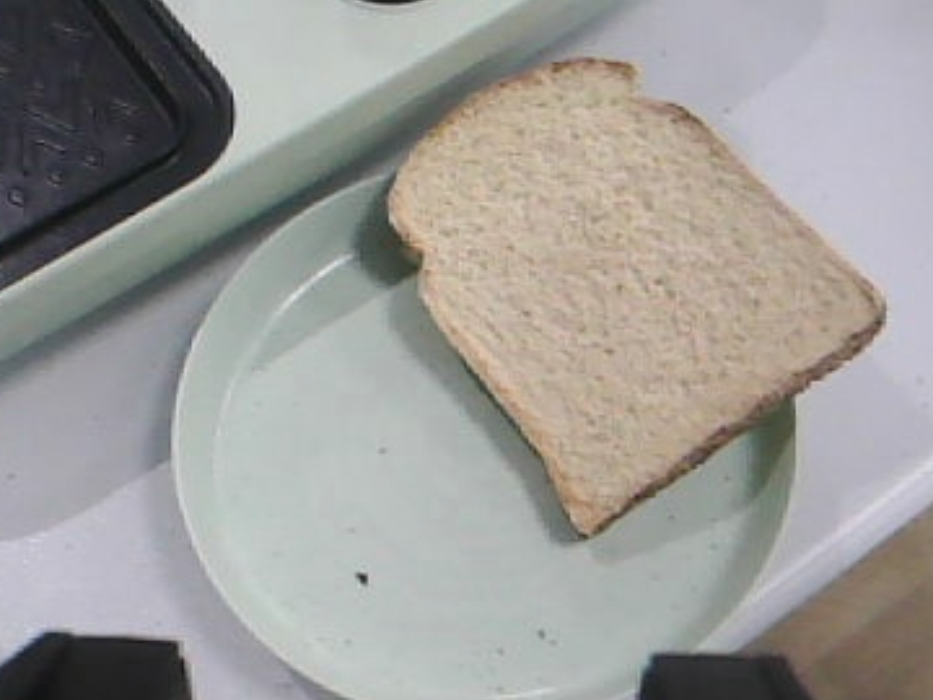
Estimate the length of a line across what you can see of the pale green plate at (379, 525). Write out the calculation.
Physical size ≈ 17.5 cm
Edges: (195, 343), (707, 632)
Size in the image = √((707 − 195)² + (632 − 343)²) = 588 px
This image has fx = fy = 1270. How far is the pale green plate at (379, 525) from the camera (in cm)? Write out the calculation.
Distance from the camera = focal length × physical size ÷ size in the image = 1270 × 17.5 ÷ 588 = 37.8 cm
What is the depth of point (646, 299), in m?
0.385
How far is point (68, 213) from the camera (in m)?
0.366
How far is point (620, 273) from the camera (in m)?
0.388
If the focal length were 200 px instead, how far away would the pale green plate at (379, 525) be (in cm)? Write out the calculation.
Distance from the camera = focal length × physical size ÷ size in the image = 200 × 17.5 ÷ 588 = 6.0 cm
